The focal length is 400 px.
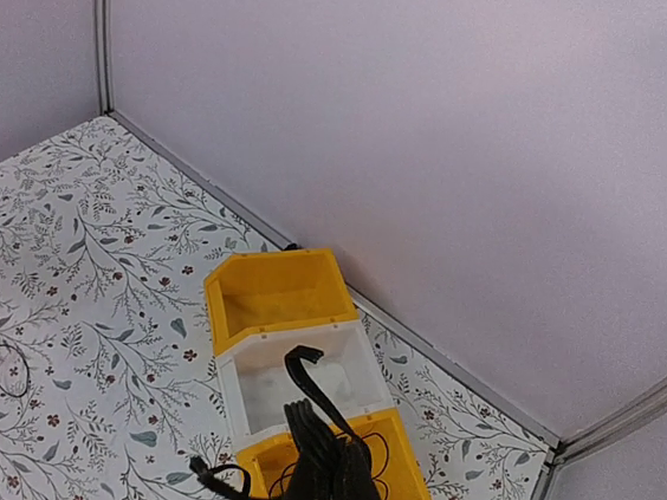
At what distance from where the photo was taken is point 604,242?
1.215 ft

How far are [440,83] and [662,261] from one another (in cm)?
31.2

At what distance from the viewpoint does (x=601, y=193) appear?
34.9 centimetres

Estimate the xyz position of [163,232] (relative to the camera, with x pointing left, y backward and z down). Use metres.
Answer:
(0.274, -0.613, -0.029)

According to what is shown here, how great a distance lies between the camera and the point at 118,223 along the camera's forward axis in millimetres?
601

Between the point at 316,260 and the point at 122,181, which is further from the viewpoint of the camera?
the point at 122,181

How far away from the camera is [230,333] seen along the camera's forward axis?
20.43 inches

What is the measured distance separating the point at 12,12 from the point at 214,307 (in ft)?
2.32

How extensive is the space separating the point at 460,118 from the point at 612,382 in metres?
0.40

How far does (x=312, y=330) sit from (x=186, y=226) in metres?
0.30

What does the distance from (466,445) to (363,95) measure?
47.6cm

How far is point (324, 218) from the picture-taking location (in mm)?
607

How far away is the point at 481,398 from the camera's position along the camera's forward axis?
21.43 inches

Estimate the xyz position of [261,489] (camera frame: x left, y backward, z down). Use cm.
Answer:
(7.2, -35.9, 24.6)

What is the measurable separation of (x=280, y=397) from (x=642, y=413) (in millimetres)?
485

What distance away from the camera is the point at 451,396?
1.755ft

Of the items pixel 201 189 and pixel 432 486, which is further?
pixel 201 189

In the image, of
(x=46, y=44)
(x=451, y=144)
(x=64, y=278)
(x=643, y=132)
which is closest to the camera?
(x=643, y=132)

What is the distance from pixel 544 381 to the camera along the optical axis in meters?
0.50

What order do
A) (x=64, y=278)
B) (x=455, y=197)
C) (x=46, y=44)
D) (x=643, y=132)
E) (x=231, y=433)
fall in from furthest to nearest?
(x=46, y=44)
(x=64, y=278)
(x=455, y=197)
(x=231, y=433)
(x=643, y=132)

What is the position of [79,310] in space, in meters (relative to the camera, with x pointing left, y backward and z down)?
(0.353, -0.482, 0.084)

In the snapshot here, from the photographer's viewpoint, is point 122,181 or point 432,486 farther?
point 122,181

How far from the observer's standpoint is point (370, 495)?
6.8 cm
